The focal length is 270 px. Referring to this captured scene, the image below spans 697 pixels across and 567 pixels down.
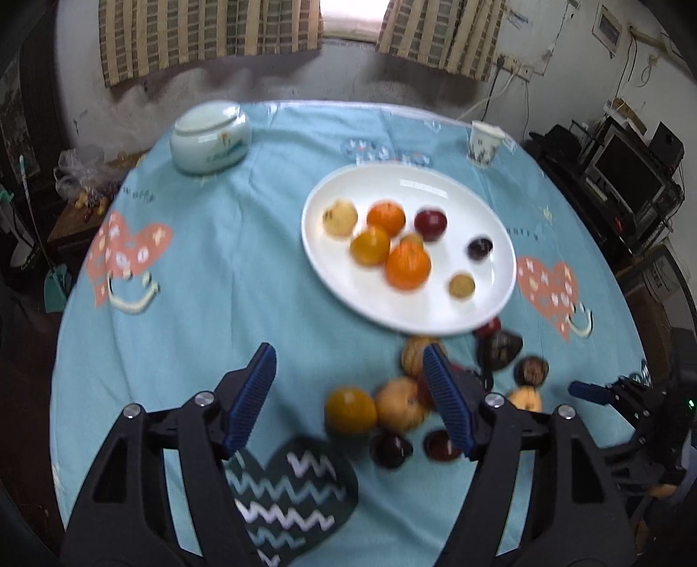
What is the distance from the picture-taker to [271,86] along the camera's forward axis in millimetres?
813

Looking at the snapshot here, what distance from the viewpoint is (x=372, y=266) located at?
10.92 inches

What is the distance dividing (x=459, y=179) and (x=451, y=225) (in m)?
0.144

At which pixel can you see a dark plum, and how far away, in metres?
(479, 248), 0.285 metres

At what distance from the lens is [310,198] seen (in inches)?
11.47

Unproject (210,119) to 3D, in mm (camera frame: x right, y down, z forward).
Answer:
(-199, -226, 298)

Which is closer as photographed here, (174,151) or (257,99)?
(174,151)

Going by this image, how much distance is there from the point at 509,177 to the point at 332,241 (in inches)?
16.73

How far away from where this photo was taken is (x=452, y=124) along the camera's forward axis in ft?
1.793

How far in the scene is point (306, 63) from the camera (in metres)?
0.757

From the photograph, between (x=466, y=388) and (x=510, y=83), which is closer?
(x=466, y=388)

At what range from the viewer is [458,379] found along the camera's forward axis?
3.51 inches

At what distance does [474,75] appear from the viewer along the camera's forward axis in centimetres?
70.4

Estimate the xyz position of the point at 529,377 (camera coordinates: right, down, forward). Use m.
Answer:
(0.185, 0.104, 0.215)

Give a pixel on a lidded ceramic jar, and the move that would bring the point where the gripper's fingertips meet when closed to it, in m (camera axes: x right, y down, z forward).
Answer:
(211, 138), offset (-0.190, -0.228, 0.170)

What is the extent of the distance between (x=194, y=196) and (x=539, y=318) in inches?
19.15

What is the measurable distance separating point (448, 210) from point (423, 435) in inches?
11.24

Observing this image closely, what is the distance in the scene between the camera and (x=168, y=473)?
5.38 inches

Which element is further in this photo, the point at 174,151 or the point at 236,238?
the point at 174,151

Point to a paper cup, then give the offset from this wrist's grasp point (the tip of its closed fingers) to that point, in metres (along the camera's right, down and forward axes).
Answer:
[483, 144], offset (0.257, -0.287, 0.288)

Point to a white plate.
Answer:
[335,275]
